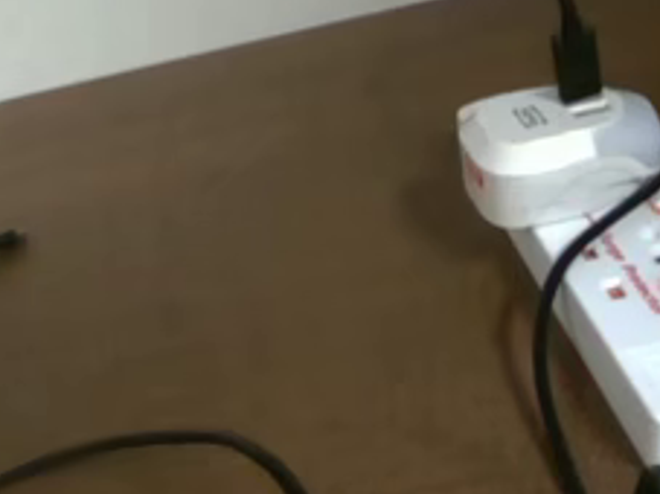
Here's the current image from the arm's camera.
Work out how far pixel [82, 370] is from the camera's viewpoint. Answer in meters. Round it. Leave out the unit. 0.38
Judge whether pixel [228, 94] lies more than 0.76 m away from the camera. No.
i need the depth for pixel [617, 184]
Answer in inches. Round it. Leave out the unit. 14
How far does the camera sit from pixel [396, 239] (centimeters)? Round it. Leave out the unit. 42
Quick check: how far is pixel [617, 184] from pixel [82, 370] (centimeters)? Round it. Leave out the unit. 22
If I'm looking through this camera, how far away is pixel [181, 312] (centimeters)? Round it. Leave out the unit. 40
